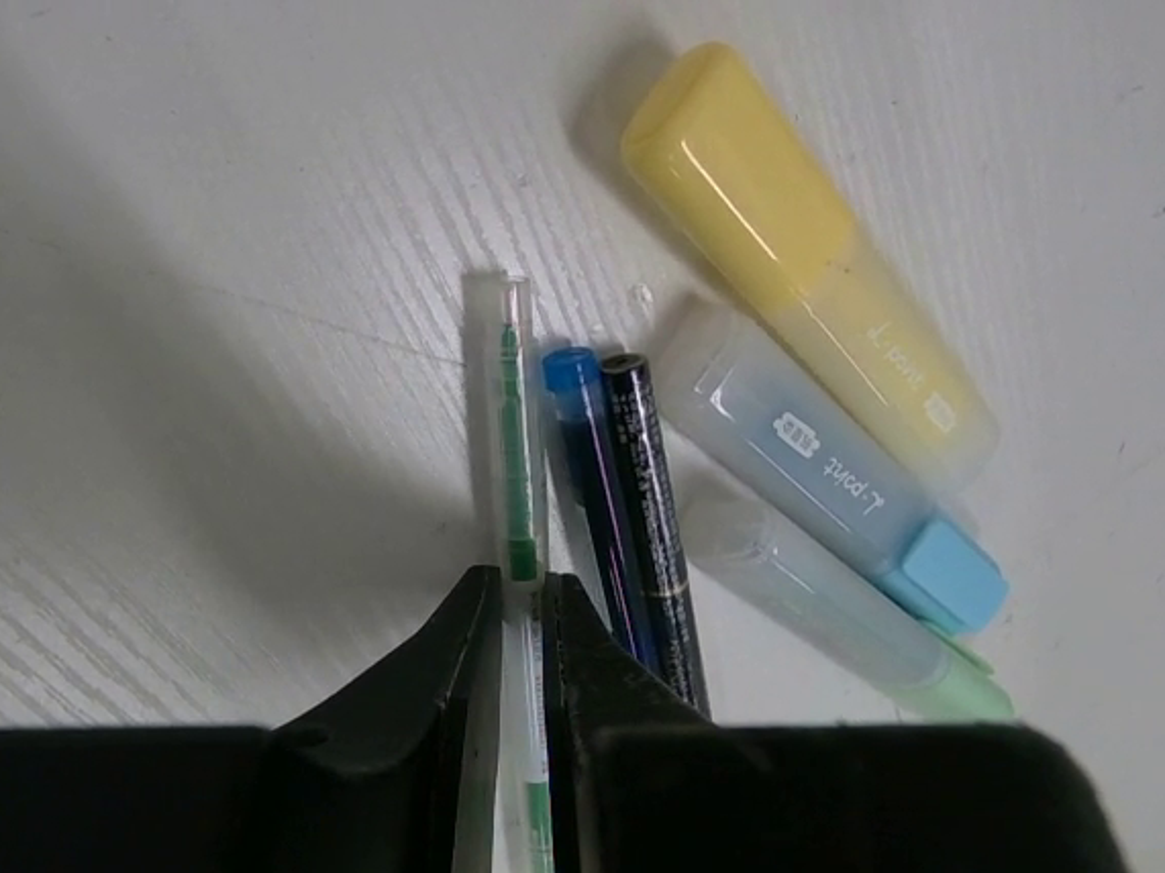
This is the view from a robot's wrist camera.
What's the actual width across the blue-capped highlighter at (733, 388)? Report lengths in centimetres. 2.3 centimeters
